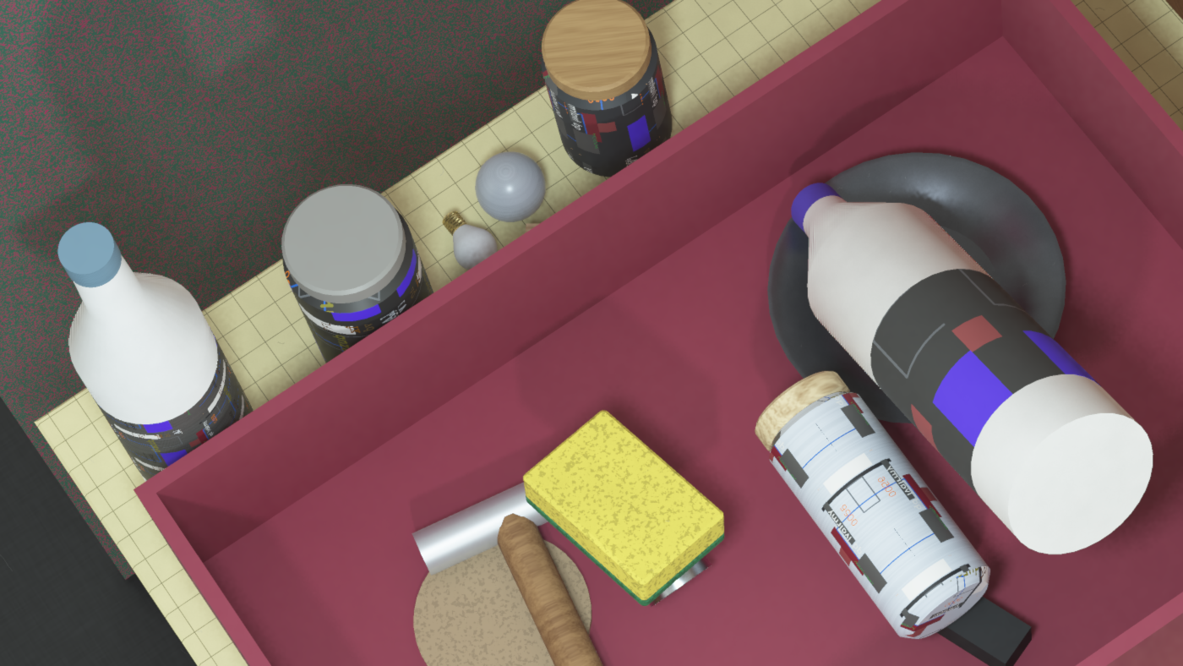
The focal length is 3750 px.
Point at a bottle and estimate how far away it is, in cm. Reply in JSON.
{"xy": [973, 371], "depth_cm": 200.8}
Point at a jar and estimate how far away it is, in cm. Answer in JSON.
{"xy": [351, 264], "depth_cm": 210.8}
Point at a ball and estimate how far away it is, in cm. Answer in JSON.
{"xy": [510, 187], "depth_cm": 223.8}
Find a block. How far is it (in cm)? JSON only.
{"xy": [989, 634], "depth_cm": 210.6}
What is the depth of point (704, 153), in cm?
216.7
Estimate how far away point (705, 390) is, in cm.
221.1
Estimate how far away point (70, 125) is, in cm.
245.2
